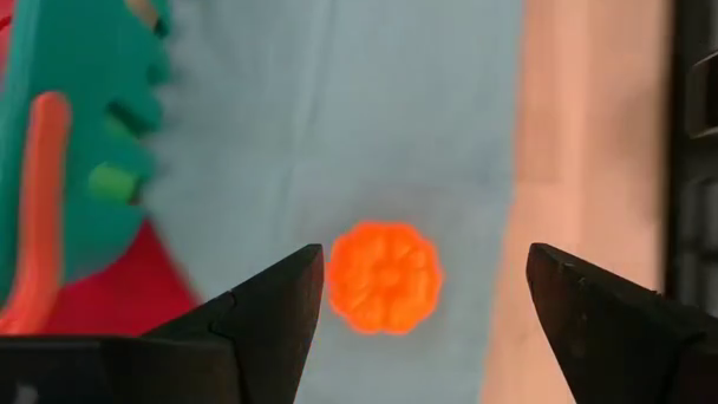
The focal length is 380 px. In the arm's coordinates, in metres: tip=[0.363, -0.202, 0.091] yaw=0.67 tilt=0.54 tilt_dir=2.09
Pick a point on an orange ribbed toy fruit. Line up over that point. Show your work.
Orange ribbed toy fruit: at (384, 275)
Where the gripper would land: (394, 265)
Offset right in the picture ≈ -0.004 m
Offset up in the picture ≈ -0.005 m
Picture right, in the arm's axes = (cos(yaw), sin(yaw)) = (cos(0.67), sin(0.67)) = (0.784, 0.621)
Picture up, in the arm's axes = (-sin(yaw), cos(yaw)) = (-0.621, 0.784)
Move = offset right * picture right + offset up * picture up = -0.004 * (0.784, 0.621) + (-0.005) * (-0.621, 0.784) = (0.000, -0.006) m
New position = tip + move = (0.363, -0.202) + (0.000, -0.006) = (0.363, -0.208) m
Distance to move = sqrt(0.000^2 + (-0.006)^2) = 0.006 m
Already lined up (within 0.02 m)? 0.006 < 0.02, so yes
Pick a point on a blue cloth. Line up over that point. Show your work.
Blue cloth: at (339, 95)
Where the gripper would land: (394, 265)
Offset right in the picture ≈ -0.025 m
Offset up in the picture ≈ 0.090 m
Picture right, in the arm's axes = (cos(yaw), sin(yaw)) = (cos(0.67), sin(0.67)) = (0.784, 0.621)
Picture up, in the arm's axes = (-sin(yaw), cos(yaw)) = (-0.621, 0.784)
Move = offset right * picture right + offset up * picture up = -0.025 * (0.784, 0.621) + 0.090 * (-0.621, 0.784) = (-0.075, 0.055) m
New position = tip + move = (0.363, -0.202) + (-0.075, 0.055) = (0.288, -0.147) m
Distance to move = sqrt((-0.075)^2 + 0.055^2) = 0.093 m
Already lined up (within 0.02 m)? 0.093 >= 0.02, so no
